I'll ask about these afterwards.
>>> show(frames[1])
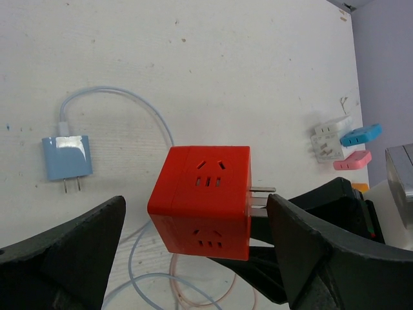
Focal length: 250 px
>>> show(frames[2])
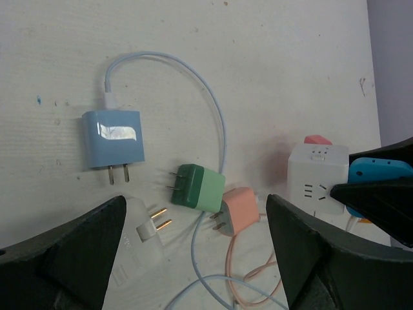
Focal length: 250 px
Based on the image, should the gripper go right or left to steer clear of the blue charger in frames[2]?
right
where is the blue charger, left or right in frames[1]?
right
